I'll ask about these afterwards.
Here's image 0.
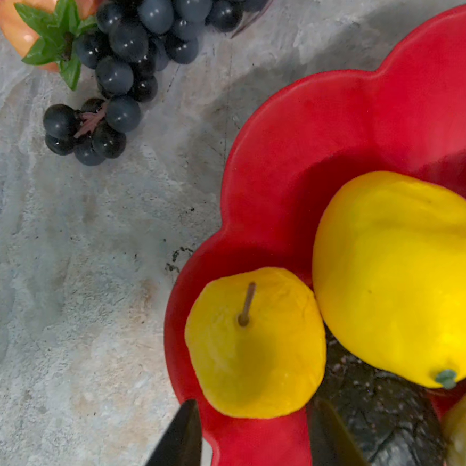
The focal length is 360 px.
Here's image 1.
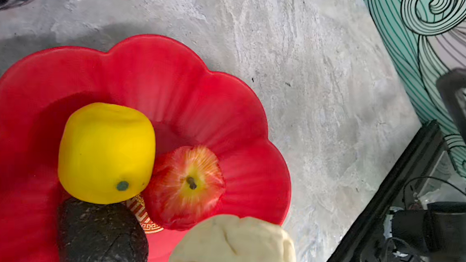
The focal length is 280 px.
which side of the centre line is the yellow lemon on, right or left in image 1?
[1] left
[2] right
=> 1
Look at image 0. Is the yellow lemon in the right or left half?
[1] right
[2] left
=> 1
